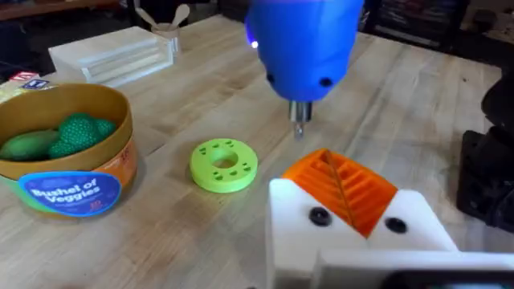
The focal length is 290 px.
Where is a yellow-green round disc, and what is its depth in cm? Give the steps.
Pixel: (223, 163)
Edge pixels: (189, 165), (257, 165)
Apparent size = 257 − 189 = 68 px
True size ≈ 8.5 cm
Distance from the camera = focal length × true size / apparent size = 290 × 8.5 / 68 = 36.2 cm
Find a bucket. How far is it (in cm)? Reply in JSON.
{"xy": [72, 185], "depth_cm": 27.4}
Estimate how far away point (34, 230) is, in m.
0.30
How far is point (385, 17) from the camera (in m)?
1.57
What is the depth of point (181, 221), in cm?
32.5
